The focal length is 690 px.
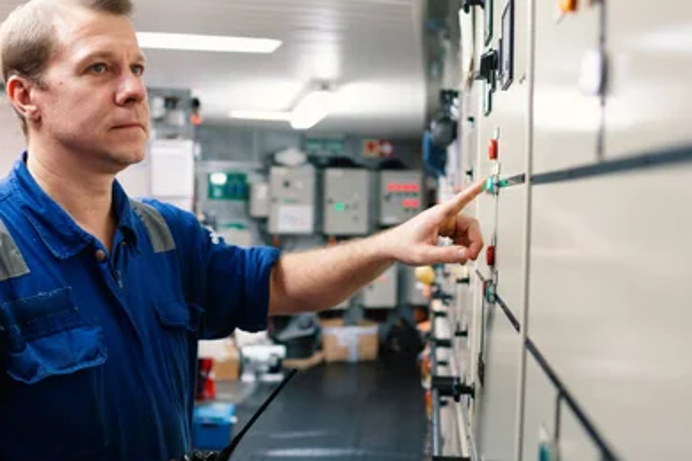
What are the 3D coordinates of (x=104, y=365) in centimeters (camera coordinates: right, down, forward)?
(-47, 26, 132)

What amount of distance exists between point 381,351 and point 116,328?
713cm

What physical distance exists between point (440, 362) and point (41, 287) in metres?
2.39

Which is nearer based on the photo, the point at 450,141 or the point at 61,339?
the point at 61,339

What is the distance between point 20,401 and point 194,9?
225 cm

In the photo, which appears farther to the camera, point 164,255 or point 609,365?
point 164,255

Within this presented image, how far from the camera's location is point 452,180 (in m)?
3.70

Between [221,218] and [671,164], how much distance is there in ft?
26.0

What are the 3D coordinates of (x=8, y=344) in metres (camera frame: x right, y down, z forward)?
(-0.62, 0.21, 1.24)

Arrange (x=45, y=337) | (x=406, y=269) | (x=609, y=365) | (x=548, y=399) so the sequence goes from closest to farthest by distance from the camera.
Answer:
(x=609, y=365), (x=548, y=399), (x=45, y=337), (x=406, y=269)

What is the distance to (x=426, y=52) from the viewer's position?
3.75 m

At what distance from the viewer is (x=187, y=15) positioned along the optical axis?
124 inches

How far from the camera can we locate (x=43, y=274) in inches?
51.6

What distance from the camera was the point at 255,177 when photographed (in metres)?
8.30

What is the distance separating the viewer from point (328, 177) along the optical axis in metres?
8.07

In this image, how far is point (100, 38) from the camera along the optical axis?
1.44 meters

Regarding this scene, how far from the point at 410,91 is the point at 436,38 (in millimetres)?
1681

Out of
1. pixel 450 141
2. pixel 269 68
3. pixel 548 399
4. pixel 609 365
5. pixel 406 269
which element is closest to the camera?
pixel 609 365

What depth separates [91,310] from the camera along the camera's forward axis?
135 centimetres

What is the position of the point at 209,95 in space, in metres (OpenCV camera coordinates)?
(-1.11, -1.09, 5.56)

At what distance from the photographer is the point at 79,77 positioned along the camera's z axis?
56.1 inches

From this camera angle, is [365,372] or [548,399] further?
[365,372]

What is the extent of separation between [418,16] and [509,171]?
2.04 metres
